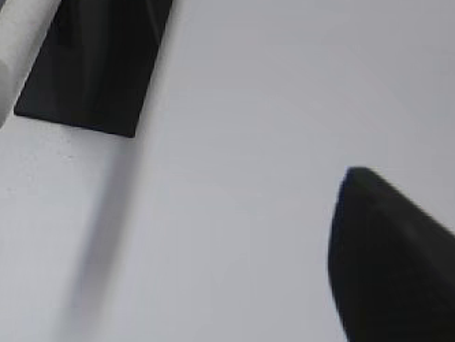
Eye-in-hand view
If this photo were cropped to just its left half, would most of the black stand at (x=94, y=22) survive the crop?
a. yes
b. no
a

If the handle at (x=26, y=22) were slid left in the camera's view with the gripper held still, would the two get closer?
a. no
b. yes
a

